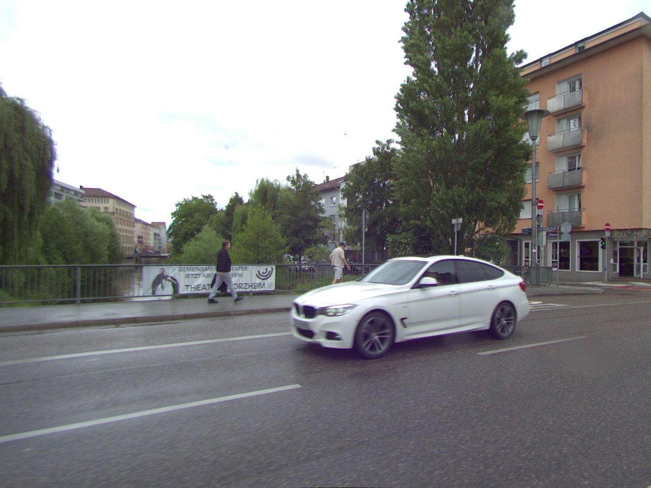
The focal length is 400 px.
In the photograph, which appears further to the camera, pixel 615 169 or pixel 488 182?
pixel 615 169

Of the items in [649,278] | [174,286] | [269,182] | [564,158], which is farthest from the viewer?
[269,182]

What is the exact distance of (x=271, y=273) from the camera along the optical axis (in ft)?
44.2

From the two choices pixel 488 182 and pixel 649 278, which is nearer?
pixel 488 182

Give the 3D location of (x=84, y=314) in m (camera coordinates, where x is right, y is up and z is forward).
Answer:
(-5.30, -1.51, 9.12)

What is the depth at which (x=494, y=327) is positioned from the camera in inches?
308

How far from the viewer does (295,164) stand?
47448mm

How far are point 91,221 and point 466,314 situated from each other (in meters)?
74.3

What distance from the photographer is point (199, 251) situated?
46.7 metres

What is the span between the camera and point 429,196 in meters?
26.0

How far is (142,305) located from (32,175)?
2473cm

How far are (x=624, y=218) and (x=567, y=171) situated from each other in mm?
5256

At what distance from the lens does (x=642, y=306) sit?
11875 mm

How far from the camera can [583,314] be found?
1002cm

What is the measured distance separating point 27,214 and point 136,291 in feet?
86.6

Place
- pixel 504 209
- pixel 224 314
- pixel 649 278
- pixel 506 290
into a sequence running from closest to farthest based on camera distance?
pixel 506 290 → pixel 224 314 → pixel 504 209 → pixel 649 278

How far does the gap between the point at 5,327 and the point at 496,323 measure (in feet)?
31.1

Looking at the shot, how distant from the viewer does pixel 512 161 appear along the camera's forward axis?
23094 millimetres

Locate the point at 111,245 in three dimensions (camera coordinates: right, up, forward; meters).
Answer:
(-42.23, -0.19, 81.34)

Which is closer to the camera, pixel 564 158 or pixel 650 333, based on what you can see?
pixel 650 333

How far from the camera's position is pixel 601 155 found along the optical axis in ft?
91.3

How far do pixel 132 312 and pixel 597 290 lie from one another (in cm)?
1939

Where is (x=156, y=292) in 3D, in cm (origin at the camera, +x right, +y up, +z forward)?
(-487, -135, 1179)
